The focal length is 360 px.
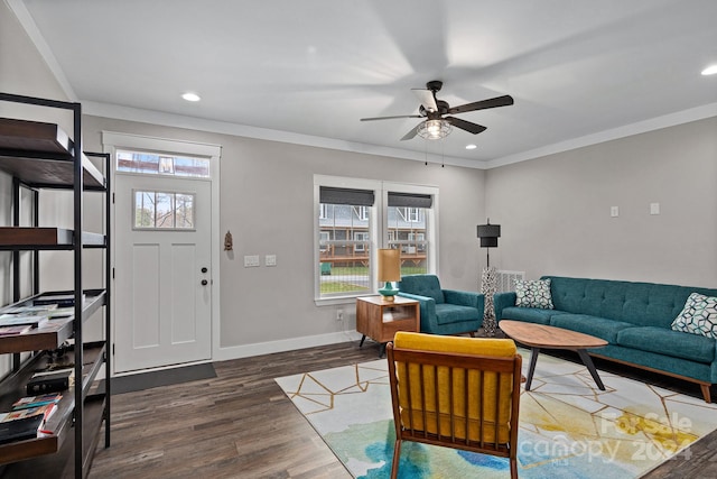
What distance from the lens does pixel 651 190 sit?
4141 millimetres

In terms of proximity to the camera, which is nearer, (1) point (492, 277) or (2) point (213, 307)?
(2) point (213, 307)

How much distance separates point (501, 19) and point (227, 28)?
5.81 feet

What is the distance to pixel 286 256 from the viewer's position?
4.49m

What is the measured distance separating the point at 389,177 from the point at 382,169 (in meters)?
0.15

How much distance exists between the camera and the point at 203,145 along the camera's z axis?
403 cm

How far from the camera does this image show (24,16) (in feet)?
7.07

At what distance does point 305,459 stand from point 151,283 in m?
2.58

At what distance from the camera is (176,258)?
12.8 ft

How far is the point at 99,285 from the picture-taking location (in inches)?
138

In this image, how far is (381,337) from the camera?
13.6 ft

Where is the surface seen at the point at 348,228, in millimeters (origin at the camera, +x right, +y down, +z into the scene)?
(-133, -157, 5035)

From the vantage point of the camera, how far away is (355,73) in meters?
2.98

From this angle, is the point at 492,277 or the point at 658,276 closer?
the point at 658,276

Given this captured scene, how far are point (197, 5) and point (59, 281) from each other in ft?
7.70

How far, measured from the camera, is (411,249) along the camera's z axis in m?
5.58

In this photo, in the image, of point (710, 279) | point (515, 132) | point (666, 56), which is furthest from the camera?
point (515, 132)

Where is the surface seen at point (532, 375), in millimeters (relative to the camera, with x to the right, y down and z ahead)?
(1579, 1229, 3264)

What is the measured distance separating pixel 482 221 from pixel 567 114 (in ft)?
8.04

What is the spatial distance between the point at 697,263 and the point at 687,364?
1291mm

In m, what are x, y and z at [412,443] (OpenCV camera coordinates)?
(0.36, 1.34, 2.36)

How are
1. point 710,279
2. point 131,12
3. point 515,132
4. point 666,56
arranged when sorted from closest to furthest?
point 131,12 < point 666,56 < point 710,279 < point 515,132

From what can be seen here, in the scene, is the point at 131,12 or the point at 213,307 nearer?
the point at 131,12
